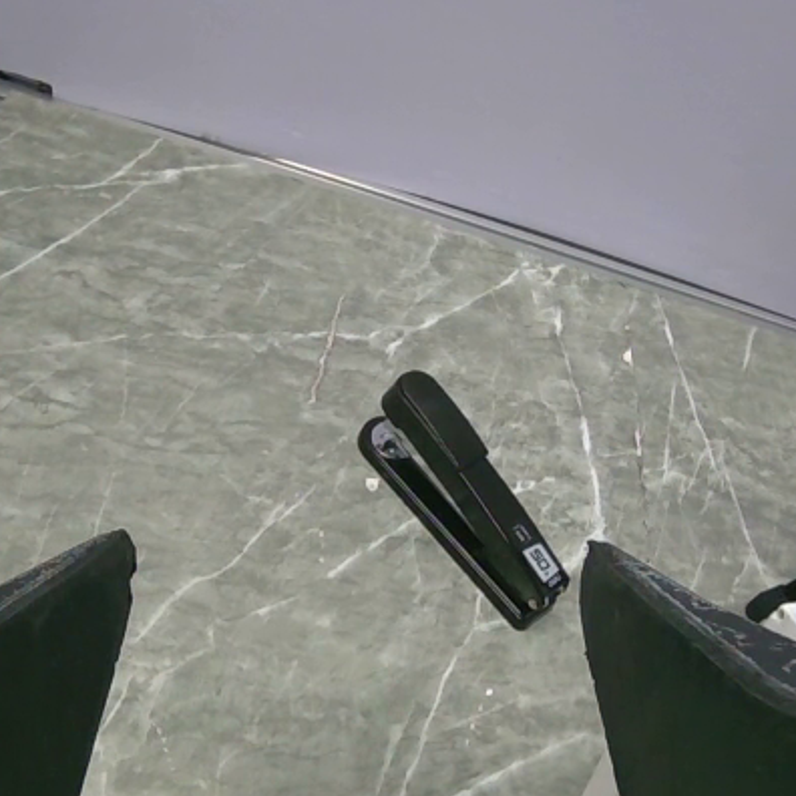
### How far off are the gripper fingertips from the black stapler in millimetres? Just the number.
285

